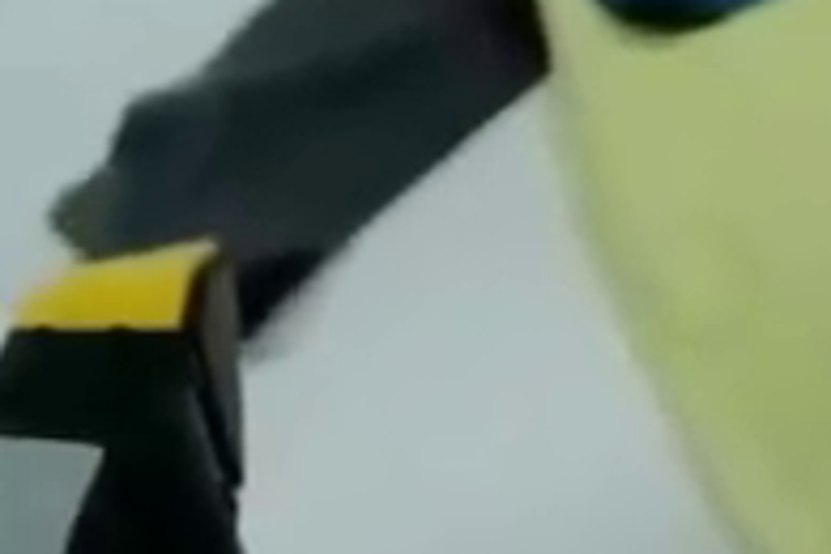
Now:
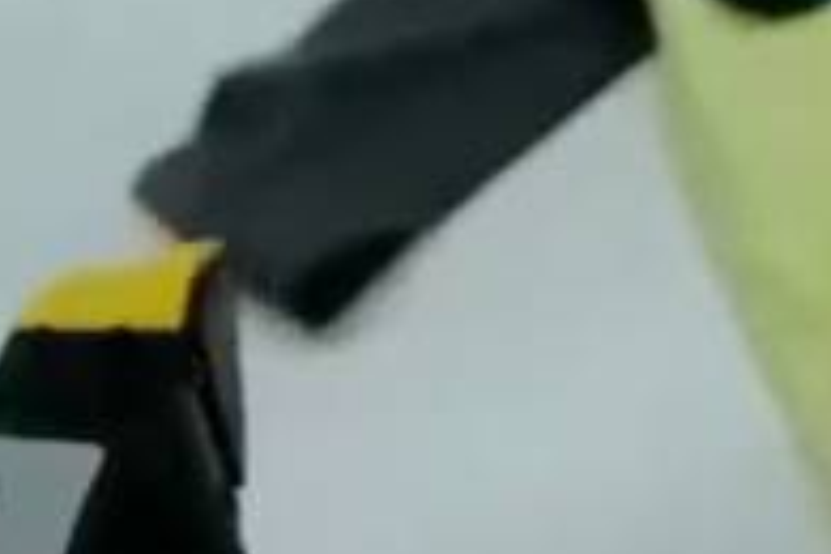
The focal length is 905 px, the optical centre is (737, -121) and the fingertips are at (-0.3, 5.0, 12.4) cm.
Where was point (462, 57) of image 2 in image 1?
[365, 78]
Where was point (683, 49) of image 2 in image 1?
[577, 66]
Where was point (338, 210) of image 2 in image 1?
[249, 233]
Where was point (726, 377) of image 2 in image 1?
[621, 395]
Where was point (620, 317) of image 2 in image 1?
[518, 336]
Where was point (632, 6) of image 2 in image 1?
[528, 24]
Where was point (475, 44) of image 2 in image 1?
[377, 66]
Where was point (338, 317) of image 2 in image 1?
[252, 337]
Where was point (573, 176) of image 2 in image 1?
[472, 195]
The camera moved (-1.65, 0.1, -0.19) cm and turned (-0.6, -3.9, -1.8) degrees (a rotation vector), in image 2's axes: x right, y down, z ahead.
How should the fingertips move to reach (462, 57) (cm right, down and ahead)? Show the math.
Match in image 1: (365, 78)
Lens distortion: too large to triangulate
Depth by eye ≈ 31.0 cm
Right of the camera ≈ -9.9 cm
Down from the camera ≈ 6.4 cm
From the fingertips = (right, down, depth) - fingertips = (-9.9, 6.4, 31.0) - (-0.3, 5.0, 12.4) = (-9.6, 1.4, 18.6) cm
If I closed now, would that point be between the fingertips? no
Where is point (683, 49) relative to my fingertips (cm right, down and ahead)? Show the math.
Match in image 1: (577, 66)
Lens distortion: small
Corrected for the turn = (577, 66) rotated by (0.6, 3.9, 1.8) degrees = (635, 50)
Disparity in x = 635 - 683 = -48 px
Pixels from centre = 635 - 737 = -102 px
Depth = (focal length × move right - pixels from centre × move ahead) / disparity = (905 × (-1.65) - (-102) × (-0.19)) / (-48) = (-1493.25 - 19.38) / (-48) = -1512.63 / (-48) = 31.5 cm
Right of the camera = (x - centre x) × depth / focal length = (683 - 737) × 31.5 / 905 = -1.9 cm
Down from the camera = (y - centre y) × depth / focal length = (49 - (-121)) × 31.5 / 905 = 5.9 cm
From the fingertips = (right, down, depth) - fingertips = (-1.9, 5.9, 31.5) - (-0.3, 5.0, 12.4) = (-1.6, 0.9, 19.1) cm
If I closed now, would that point be between the fingertips? no
